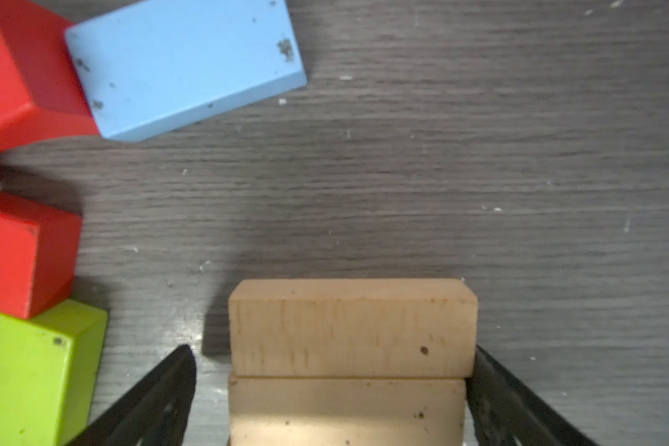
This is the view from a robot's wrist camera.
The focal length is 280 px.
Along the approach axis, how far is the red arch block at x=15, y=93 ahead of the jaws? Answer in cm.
Roughly 0.8 cm

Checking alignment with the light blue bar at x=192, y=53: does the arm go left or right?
Left

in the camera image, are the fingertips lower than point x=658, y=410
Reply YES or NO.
NO

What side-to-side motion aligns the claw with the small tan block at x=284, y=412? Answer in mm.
14 mm to the left

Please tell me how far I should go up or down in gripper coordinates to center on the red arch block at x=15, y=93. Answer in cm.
7.8 cm up

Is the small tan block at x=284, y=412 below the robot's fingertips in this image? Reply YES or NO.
YES

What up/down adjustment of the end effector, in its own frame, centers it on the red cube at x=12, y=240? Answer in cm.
3.8 cm up

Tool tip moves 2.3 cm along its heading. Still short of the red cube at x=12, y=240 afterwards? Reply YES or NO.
NO

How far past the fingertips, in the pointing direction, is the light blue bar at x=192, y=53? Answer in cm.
Roughly 2.2 cm

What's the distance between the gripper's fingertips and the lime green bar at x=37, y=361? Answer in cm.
Roughly 9.6 cm

